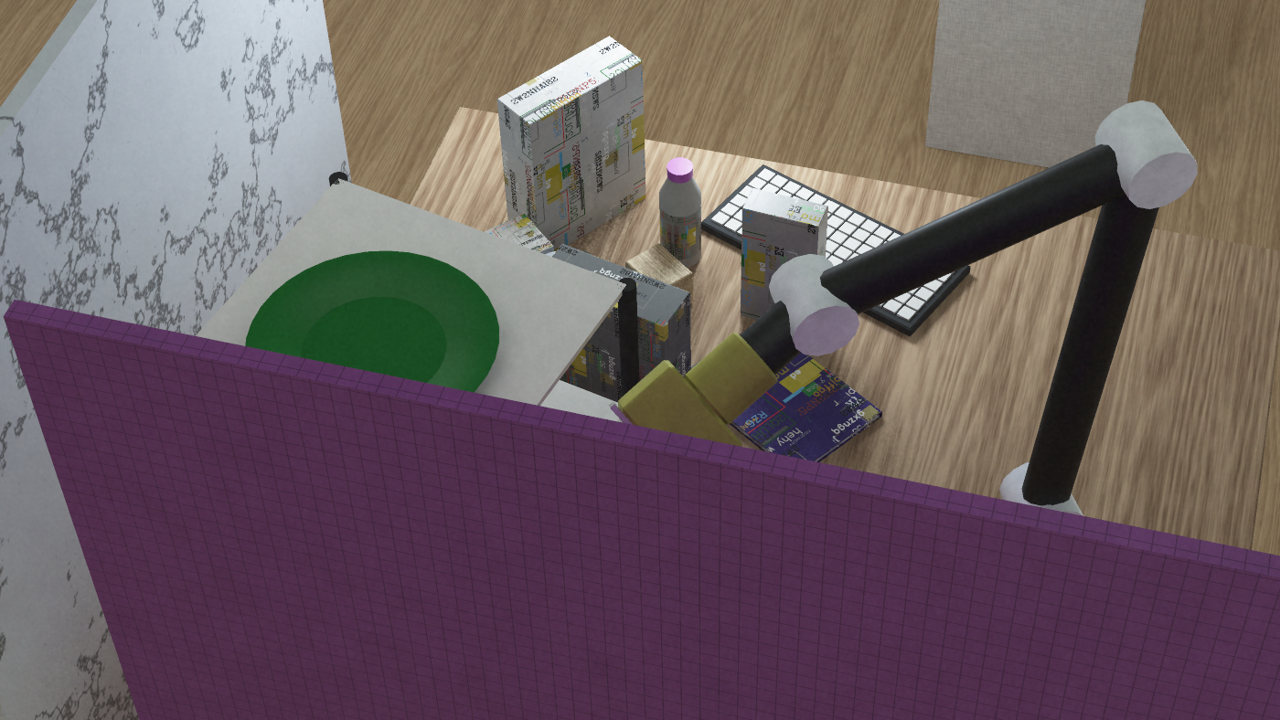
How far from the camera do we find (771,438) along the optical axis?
8.089ft

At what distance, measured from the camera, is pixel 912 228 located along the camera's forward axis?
269.6cm

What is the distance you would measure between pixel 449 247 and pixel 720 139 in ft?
6.14

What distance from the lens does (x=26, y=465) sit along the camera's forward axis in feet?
7.45

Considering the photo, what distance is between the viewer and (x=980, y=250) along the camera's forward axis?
1.98m

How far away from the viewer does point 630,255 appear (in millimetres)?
2676

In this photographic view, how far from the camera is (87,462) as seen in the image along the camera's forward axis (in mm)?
1939

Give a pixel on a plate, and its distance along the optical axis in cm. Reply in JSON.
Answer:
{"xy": [384, 319], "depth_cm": 210.3}

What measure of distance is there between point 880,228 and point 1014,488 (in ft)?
1.66

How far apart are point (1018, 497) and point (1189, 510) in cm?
24.8

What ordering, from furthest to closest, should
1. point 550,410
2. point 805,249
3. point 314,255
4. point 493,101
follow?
point 493,101, point 805,249, point 314,255, point 550,410

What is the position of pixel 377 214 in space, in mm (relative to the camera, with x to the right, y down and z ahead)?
(-260, -144, 2206)

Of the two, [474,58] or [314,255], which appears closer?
[314,255]

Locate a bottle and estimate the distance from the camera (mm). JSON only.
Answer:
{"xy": [681, 213], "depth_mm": 2593}

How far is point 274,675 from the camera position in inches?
83.28

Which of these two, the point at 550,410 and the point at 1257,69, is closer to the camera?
the point at 550,410

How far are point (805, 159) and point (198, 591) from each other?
210.9 centimetres

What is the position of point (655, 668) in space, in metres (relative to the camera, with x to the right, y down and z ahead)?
(0.013, 0.266, 1.925)

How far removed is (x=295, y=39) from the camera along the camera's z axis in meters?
2.75
